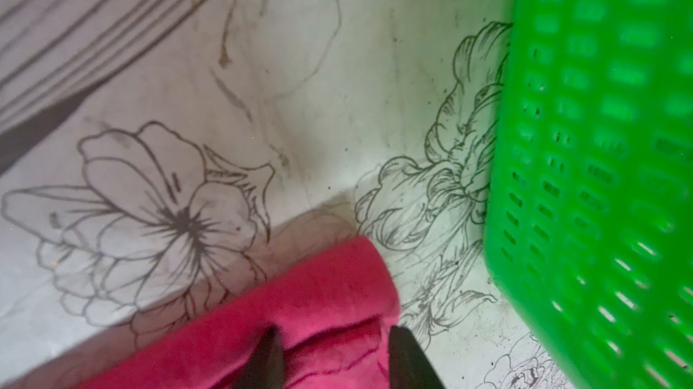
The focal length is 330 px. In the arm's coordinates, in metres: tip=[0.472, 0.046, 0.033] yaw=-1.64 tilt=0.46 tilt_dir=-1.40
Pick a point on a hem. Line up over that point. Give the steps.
Hem: at (180, 381)
Where the gripper would land: (338, 342)
Gap right in the image ≈ -0.042 m
Gap up in the image ≈ 0.000 m
Image right, in the arm's axes = (cos(yaw), sin(yaw)) = (cos(-1.64), sin(-1.64)) = (-0.069, -0.998)
Image up, in the arm's axes = (-sin(yaw), cos(yaw)) = (0.998, -0.069)
Move = gap right × image right + gap up × image up = -0.042 × (-0.069, -0.998) + 0.000 × (0.998, -0.069) = (0.003, 0.042) m
New position = tip + move = (0.472, 0.046) + (0.003, 0.042) = (0.475, 0.088) m
Distance to move = √(0.003² + 0.042²) = 0.042 m
Lined up before moving (within 0.02 m)? 0.042 ≥ 0.02, so no
